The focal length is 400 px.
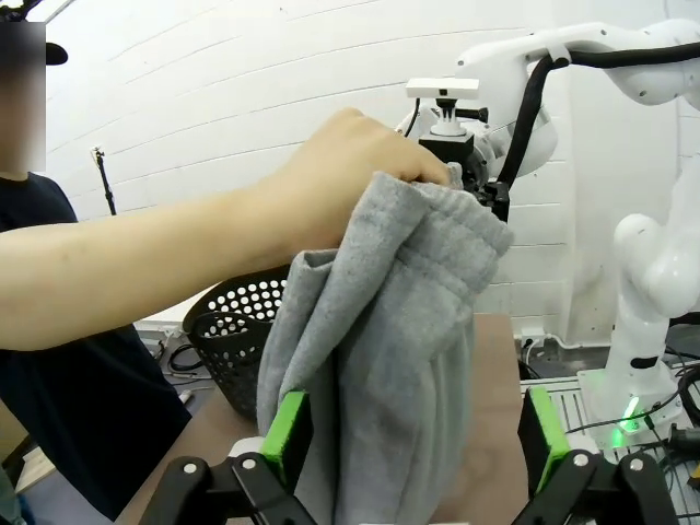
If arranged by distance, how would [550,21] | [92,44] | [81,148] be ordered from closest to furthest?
1. [550,21]
2. [92,44]
3. [81,148]

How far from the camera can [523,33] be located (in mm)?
1346

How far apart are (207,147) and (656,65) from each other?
193.2cm

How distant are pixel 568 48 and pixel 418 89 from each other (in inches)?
8.55

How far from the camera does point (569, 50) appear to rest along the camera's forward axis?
0.383 metres

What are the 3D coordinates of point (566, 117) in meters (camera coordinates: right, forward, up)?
(0.908, 1.402, 0.630)

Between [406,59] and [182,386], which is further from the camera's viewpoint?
[182,386]

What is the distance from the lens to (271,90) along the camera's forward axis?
1.686 metres

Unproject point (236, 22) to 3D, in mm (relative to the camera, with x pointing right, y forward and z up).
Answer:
(-537, 1580, 1171)

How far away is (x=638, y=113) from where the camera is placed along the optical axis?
50.51 inches

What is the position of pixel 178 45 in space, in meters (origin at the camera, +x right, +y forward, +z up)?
(-0.879, 1.680, 1.146)

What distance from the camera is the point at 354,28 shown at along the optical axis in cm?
150.2

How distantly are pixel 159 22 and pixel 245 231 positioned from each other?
2130 millimetres

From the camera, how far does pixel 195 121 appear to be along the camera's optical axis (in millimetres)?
1829

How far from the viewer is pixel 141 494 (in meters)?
0.510

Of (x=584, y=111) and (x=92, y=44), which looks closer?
(x=584, y=111)

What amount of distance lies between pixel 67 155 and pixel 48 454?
8.095ft

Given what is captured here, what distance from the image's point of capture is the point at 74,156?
212.9cm

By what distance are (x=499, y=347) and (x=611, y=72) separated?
21.42 inches

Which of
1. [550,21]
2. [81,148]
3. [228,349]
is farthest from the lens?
[81,148]

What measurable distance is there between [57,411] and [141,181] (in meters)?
1.915

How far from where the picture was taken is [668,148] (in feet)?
4.248

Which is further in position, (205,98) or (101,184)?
(101,184)
